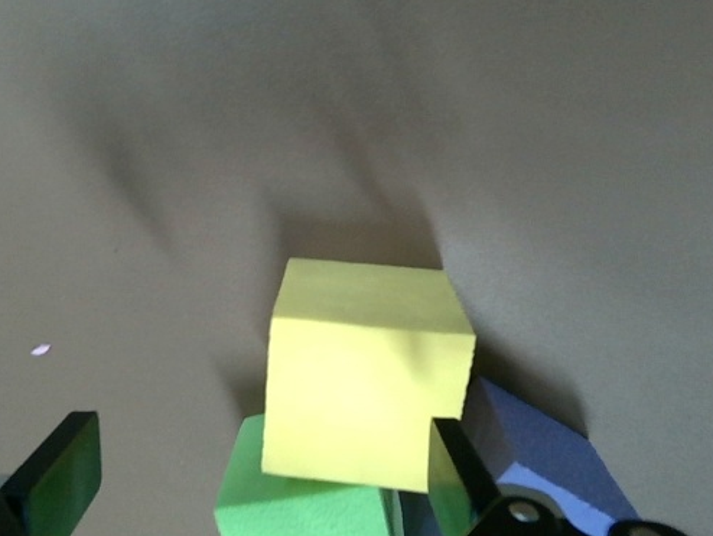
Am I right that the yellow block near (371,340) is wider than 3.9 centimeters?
yes

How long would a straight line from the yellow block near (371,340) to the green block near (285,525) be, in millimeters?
80 millimeters

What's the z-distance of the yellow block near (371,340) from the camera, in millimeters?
177 millimeters

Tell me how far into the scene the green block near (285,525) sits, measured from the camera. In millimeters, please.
200 millimeters

